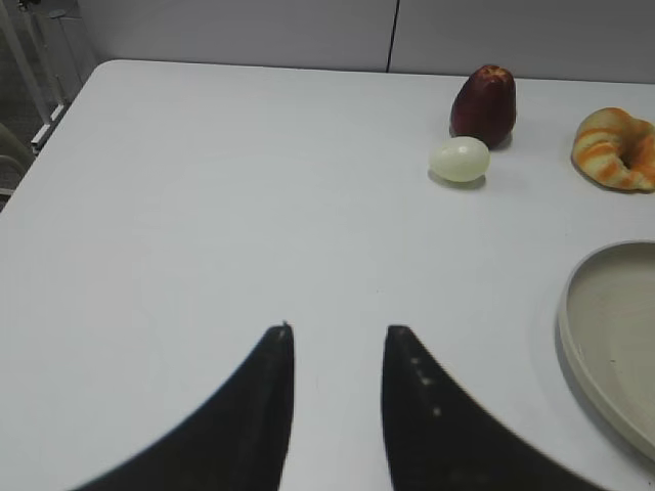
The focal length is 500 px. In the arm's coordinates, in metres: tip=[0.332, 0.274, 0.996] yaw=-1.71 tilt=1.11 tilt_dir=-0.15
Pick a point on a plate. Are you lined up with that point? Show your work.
Plate: at (583, 337)
Spot straight below the gripper: below the picture
Gap right in the picture ≈ 0.188 m
Gap up in the picture ≈ 0.138 m
Picture right, in the arm's axes = (cos(yaw), sin(yaw)) = (cos(-1.71), sin(-1.71)) = (-0.139, -0.990)
Picture up, in the arm's axes = (-sin(yaw), cos(yaw)) = (0.990, -0.139)
Move = gap right × picture right + gap up × picture up = 0.188 × (-0.139, -0.990) + 0.138 × (0.990, -0.139) = (0.110, -0.205) m
Goal = tip + move = (0.332, 0.274) + (0.110, -0.205) = (0.442, 0.069) m
Distance to move = √(0.110² + (-0.205)²) = 0.233 m
Lined up (within 0.02 m)? 0.233 ≥ 0.02, so no
